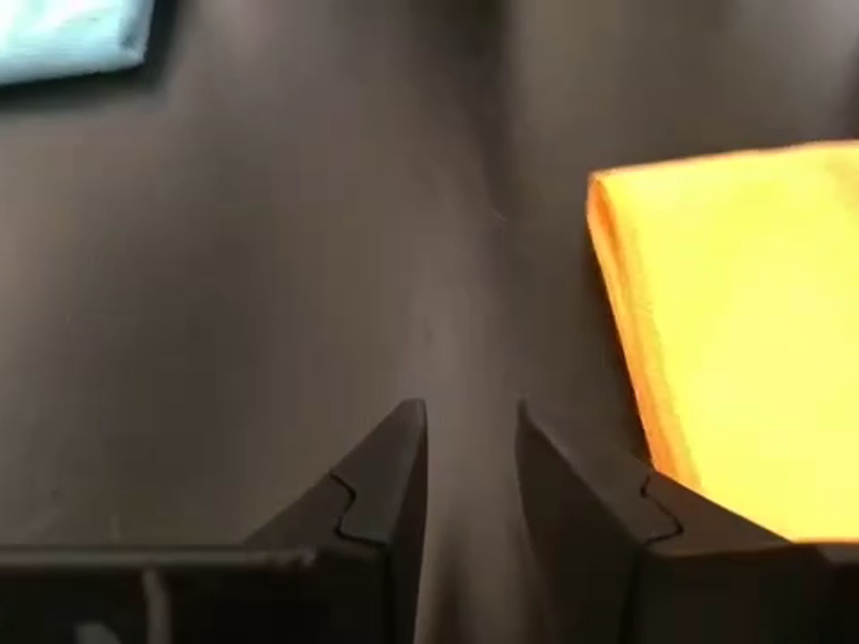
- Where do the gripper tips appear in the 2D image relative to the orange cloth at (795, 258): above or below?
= below
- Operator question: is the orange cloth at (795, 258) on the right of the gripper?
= yep
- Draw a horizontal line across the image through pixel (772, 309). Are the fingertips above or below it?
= below
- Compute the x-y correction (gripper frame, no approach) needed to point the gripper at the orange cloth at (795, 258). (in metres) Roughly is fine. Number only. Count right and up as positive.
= [0.09, 0.02]
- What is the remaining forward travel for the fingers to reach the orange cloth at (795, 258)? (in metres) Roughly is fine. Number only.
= 0.05
